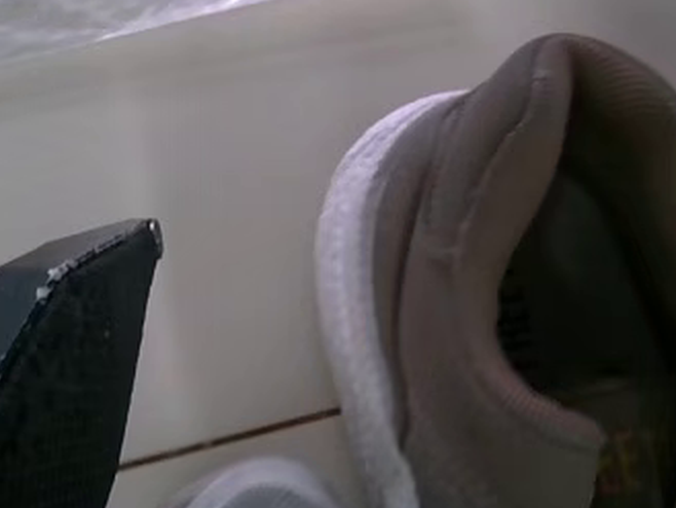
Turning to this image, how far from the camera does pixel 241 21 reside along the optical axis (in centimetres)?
24.7

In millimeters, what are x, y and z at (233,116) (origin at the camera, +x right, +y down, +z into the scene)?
(-31, -41, 238)

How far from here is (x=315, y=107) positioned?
24.3cm

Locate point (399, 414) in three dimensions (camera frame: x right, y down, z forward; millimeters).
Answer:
(13, 33, 172)

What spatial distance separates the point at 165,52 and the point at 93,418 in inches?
7.07

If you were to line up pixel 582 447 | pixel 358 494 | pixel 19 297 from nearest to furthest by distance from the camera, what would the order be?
pixel 19 297
pixel 582 447
pixel 358 494

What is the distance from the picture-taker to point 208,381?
8.37 inches

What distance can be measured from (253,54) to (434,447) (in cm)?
13.8

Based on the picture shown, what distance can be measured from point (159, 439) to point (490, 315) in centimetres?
9.8

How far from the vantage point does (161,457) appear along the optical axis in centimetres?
20.5

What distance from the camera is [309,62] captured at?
247 millimetres

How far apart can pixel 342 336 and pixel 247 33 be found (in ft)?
0.351

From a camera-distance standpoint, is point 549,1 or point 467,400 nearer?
point 467,400

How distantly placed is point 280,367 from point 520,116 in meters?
0.101

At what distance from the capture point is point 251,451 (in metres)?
0.207

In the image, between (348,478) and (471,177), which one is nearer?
(471,177)

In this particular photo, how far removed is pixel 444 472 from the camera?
15.6 centimetres

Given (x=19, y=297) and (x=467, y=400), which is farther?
(x=467, y=400)

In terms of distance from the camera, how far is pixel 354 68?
0.248 m

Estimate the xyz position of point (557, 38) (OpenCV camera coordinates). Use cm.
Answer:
(4.2, -4.1, 15.2)

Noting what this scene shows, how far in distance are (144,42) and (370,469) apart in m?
0.142

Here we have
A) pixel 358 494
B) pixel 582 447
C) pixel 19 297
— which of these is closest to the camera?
pixel 19 297

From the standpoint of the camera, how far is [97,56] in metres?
0.237
